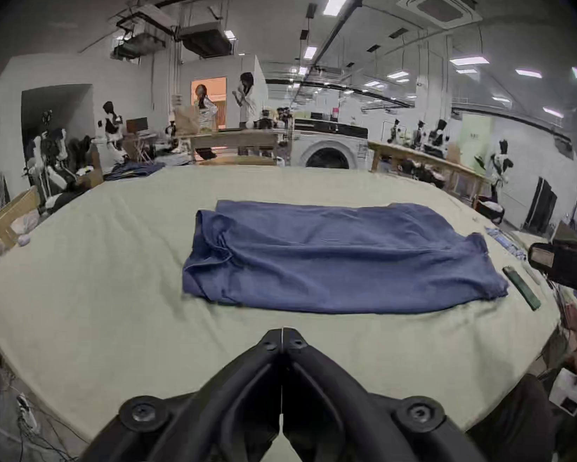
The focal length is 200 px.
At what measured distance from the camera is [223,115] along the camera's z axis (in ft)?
17.207

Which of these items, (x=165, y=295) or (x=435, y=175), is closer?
(x=165, y=295)

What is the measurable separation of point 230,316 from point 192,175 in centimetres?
75.0

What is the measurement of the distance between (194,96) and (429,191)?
257.73 inches

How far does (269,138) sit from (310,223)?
126.7cm

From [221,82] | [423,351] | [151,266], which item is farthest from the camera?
[221,82]

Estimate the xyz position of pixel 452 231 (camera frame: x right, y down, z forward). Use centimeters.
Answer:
(44.3, -0.5, 42.5)

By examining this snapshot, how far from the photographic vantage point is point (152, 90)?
3.862 m

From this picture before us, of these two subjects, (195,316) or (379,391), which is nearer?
(379,391)

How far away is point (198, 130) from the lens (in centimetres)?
136.1

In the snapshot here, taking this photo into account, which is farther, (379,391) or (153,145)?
(153,145)

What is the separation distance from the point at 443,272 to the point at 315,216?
29.4 centimetres

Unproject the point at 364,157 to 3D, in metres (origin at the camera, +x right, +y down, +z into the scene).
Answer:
(0.598, -0.575, 1.438)

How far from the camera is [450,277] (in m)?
0.282

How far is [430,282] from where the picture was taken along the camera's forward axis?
27.6cm

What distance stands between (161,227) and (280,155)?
144.5 centimetres

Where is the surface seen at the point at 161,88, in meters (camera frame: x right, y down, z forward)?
(-3.462, -4.077, 3.935)

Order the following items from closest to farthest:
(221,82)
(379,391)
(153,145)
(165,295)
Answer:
(379,391) → (165,295) → (153,145) → (221,82)

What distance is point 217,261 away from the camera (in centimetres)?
27.6

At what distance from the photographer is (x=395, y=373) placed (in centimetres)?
15.8

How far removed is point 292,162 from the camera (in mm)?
1450

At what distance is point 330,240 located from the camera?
368 mm

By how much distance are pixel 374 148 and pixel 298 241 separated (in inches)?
55.96
